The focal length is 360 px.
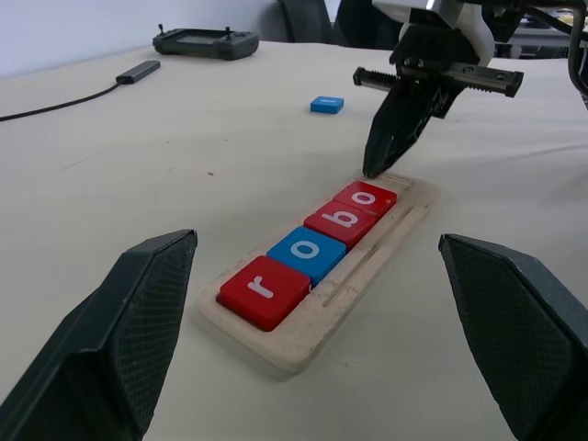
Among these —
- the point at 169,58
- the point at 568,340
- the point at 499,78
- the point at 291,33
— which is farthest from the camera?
the point at 291,33

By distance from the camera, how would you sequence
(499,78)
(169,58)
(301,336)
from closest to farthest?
1. (301,336)
2. (499,78)
3. (169,58)

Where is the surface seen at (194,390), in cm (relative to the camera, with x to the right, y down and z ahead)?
(-3.5, 5.9, 12.6)

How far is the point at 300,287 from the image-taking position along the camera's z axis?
0.153 m

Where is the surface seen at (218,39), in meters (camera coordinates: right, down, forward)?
(-0.129, -0.316, 0.619)

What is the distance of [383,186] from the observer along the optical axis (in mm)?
229

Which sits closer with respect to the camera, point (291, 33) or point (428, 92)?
point (428, 92)

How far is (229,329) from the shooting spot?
0.472 feet

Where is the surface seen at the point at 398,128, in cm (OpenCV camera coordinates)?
(6.7, -6.1, 23.2)

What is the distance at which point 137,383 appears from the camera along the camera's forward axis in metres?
0.065

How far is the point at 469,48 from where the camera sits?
23.1cm

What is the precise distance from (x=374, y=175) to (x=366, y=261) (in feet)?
0.260

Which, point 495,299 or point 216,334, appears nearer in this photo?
point 495,299

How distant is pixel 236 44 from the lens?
1.971ft

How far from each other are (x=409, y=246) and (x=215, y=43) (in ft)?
1.814

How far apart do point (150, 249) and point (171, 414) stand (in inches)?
2.60

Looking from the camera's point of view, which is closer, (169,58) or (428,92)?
(428,92)

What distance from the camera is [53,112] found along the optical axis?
1.323 feet

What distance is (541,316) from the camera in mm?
63

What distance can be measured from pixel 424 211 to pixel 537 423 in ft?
0.547

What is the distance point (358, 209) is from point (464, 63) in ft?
0.387

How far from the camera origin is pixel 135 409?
64 mm

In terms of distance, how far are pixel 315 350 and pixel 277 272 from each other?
1.57 inches
